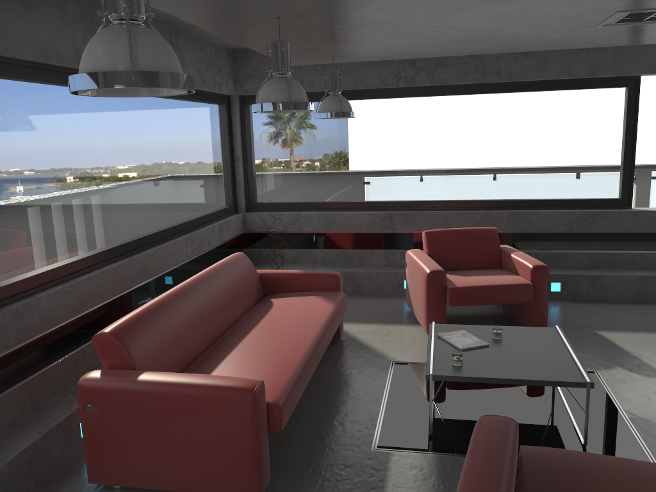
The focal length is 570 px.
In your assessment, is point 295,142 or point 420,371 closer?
point 420,371

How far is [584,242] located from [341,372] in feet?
12.0

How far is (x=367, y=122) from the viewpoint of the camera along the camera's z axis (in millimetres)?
7055

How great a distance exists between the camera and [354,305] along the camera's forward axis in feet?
21.4

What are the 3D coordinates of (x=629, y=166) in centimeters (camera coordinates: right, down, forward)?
(346, -91, 652)

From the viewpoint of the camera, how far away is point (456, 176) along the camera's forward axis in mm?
6972

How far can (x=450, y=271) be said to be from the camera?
5.90 metres

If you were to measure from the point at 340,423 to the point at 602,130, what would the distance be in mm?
4817

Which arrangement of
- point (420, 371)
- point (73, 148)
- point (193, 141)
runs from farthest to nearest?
point (193, 141), point (420, 371), point (73, 148)

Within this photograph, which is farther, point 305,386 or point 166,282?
point 166,282

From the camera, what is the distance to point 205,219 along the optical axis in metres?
6.47

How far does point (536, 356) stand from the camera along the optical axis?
12.5 ft

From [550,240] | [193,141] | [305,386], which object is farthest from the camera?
[550,240]

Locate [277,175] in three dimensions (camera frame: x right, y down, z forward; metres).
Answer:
(-0.66, -0.92, 7.41)

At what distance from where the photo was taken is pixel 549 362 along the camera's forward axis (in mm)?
3695

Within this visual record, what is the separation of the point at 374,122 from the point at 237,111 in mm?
1731

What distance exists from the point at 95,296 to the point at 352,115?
2679mm

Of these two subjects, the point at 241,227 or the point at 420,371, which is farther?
the point at 241,227

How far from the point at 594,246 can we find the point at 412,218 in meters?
2.12

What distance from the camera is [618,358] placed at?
4.78 m

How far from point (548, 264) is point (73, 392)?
17.4ft

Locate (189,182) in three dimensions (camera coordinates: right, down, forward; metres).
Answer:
(-1.51, -0.69, 6.17)

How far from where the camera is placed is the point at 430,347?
4028 mm
